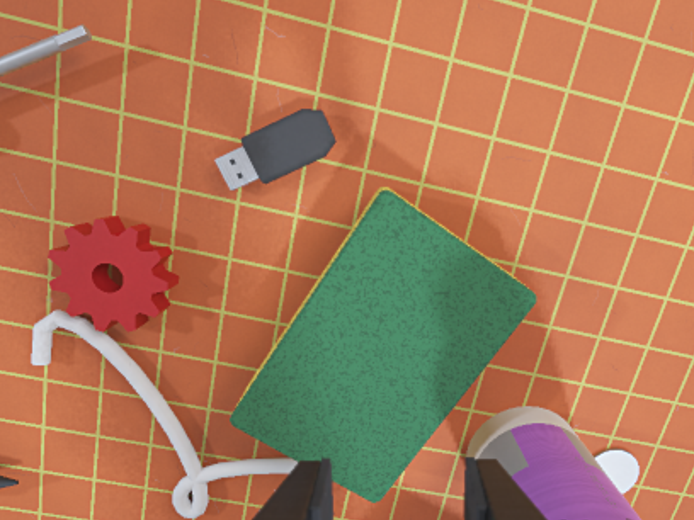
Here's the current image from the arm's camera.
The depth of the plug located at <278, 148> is 18.4 cm.
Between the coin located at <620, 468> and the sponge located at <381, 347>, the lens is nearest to the sponge.
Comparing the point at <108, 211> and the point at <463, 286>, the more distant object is the point at <108, 211>.
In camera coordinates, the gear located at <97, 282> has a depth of 19.7 cm.
